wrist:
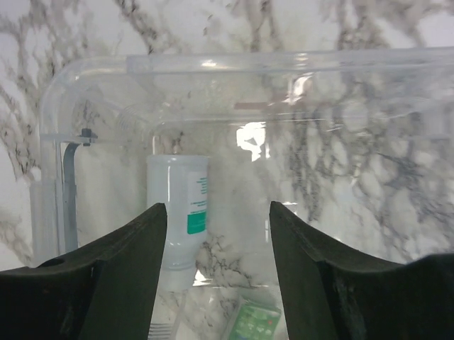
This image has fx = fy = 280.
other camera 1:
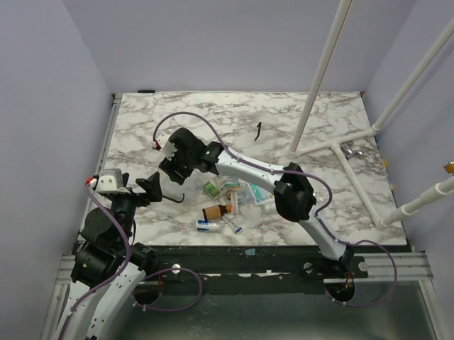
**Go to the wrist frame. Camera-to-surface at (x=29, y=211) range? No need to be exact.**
about 10 in

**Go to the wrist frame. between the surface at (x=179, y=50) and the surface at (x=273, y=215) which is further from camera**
the surface at (x=179, y=50)

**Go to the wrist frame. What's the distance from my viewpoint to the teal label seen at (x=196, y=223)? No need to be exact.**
about 8 in

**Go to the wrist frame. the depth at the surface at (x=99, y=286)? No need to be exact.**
about 3 in

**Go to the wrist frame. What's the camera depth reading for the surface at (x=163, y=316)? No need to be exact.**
about 10 in

